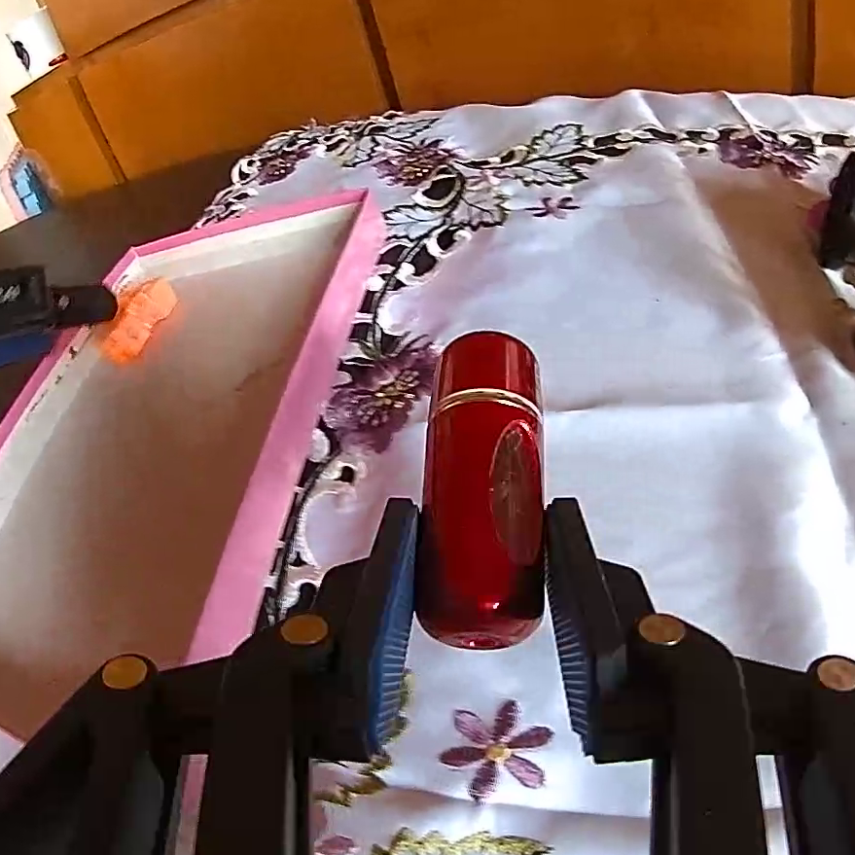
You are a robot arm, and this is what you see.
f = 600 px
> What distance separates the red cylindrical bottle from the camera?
about 11.8 centimeters
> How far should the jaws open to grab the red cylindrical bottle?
about 2.4 centimeters
